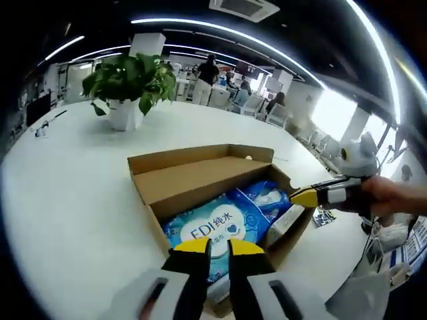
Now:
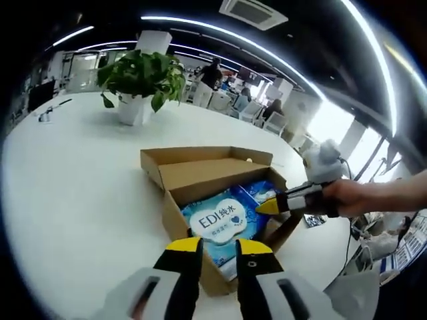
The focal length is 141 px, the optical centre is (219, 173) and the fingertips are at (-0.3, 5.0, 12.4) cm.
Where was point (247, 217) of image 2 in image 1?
[246, 224]
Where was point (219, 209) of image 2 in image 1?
[213, 218]
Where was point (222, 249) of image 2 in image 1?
[218, 263]
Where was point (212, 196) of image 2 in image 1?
[205, 203]
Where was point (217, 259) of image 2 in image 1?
[212, 274]
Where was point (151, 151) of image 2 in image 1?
[137, 158]
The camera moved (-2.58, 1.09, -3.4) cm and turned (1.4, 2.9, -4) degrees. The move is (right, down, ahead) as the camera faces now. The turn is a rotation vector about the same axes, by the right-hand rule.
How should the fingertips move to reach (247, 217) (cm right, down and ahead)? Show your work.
In image 1: (246, 224)
Lens distortion: small
With the camera's turn undone = (246, 224) rotated by (-1.4, -2.9, 4) degrees = (235, 229)
Disparity in x = 235 − 247 = -12 px
Pixels from centre = 235 − 219 = 16 px
Depth = (focal length × move right − pixels from centre × move ahead) / disparity = (141 × (-2.58) − 16 × (-3.4)) / (-12) = (-363.78 − (-54.4)) / (-12) = -309.38 / (-12) = 25.8 cm
Right of the camera ≈ 5.3 cm
Down from the camera ≈ 8.4 cm
From the fingertips = (right, down, depth) − fingertips = (5.3, 8.4, 25.8) − (-0.3, 5.0, 12.4) = (5.6, 3.4, 13.4) cm
Would closing now pinch that exact spot? no
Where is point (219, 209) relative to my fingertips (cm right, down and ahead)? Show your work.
In image 1: (213, 218)
Lens distortion: small
With the camera's turn undone = (213, 218) rotated by (-1.4, -2.9, 4) degrees = (202, 221)
Disparity in x = 202 − 219 = -17 px
Pixels from centre = 202 − 219 = -17 px
Depth = (focal length × move right − pixels from centre × move ahead) / disparity = (141 × (-2.58) − (-17) × (-3.4)) / (-17) = (-363.78 − 57.8) / (-17) = -421.58 / (-17) = 24.8 cm
Right of the camera ≈ -0.1 cm
Down from the camera ≈ 6.5 cm
From the fingertips = (right, down, depth) − fingertips = (-0.1, 6.5, 24.8) − (-0.3, 5.0, 12.4) = (0.2, 1.5, 12.4) cm
Would closing now pinch that exact spot? no
